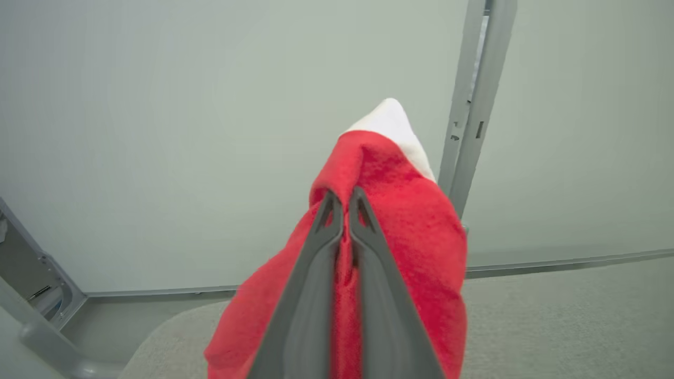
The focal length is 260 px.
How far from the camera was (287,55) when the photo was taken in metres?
0.422

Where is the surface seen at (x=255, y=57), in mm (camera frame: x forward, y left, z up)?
(423, 138, 209)

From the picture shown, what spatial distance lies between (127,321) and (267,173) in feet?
1.884

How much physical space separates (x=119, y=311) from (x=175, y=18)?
0.759m

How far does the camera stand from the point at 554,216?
1.972 ft

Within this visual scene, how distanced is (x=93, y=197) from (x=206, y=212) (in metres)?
0.258

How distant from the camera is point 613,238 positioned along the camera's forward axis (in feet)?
2.104

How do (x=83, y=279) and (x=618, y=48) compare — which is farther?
(x=83, y=279)

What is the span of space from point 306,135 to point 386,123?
0.390 meters

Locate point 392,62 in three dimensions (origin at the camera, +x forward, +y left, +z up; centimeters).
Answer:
(43.0, -9.1, 20.3)

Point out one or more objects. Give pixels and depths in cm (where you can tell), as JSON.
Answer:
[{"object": "grey metal post", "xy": [474, 106], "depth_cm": 47.3}, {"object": "red garment", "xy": [416, 232]}]

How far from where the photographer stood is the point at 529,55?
0.425 metres

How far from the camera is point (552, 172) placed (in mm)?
541

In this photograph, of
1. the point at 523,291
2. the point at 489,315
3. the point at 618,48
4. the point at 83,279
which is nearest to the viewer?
the point at 489,315

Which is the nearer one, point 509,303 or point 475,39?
point 509,303

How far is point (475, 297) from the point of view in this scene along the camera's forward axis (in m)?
0.329

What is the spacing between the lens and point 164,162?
522 mm

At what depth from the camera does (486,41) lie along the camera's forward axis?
0.417 metres
